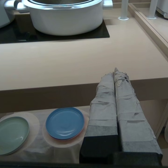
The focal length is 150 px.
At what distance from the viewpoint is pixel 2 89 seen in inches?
15.67

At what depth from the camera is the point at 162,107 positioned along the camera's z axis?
1.639 feet

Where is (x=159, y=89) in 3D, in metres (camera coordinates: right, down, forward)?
(0.219, 0.016, 0.411)

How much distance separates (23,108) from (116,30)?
0.472m

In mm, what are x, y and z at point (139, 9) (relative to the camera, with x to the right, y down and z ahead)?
(326, -438, 841)

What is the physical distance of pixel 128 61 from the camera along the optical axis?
1.473 ft

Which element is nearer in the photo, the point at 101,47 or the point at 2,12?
the point at 101,47

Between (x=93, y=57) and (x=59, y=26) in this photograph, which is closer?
(x=93, y=57)

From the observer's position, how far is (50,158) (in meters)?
0.701

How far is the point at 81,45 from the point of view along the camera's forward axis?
545 mm

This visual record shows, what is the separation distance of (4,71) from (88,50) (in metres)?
0.262

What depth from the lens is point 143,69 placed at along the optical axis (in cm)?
41.2

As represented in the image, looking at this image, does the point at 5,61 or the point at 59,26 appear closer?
the point at 5,61

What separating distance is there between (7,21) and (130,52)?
57.0 centimetres

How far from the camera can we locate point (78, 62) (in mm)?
467

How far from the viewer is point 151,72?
1.319ft

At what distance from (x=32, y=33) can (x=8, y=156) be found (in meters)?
0.547
